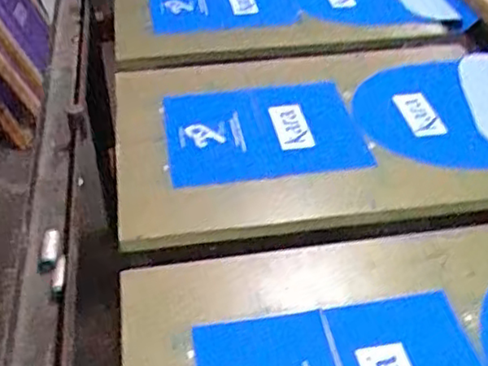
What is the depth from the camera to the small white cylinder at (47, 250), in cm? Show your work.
Edge pixels: (55, 228), (44, 272)
Real size across the line of sight ≈ 5.6 cm
Apparent size = √((55 − 44)² + (272 − 228)²) = 45 px
Focal length ≈ 650 px
Distance from the camera = focal length × real size ÷ apparent size = 650 × 5.6 ÷ 45 = 80.9 cm
